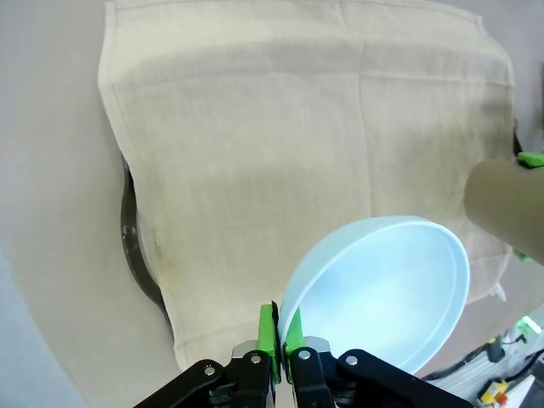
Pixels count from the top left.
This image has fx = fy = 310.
Query: Work out how far point (135, 44) is from the camera's viewpoint.
Result: 8.0 inches
Query: Is distance camera to point (420, 105) smaller than 15 inches?
Result: yep
Query: Checking: how far is the mat at (297, 127) from my camera right now?
Result: 9.5 inches
Query: Checking: how far is point (268, 375) from the mat at (297, 127)?
Result: 7.6 inches
Query: Depth estimate for point (268, 375), please.
Result: 3.6 inches
Query: Need depth of point (283, 277) from the camera.
Result: 10.9 inches
Query: What depth would a depth sensor at the camera report for point (210, 35)?
Result: 8.2 inches
Query: What depth does the camera see point (186, 98) at?
Result: 8.4 inches
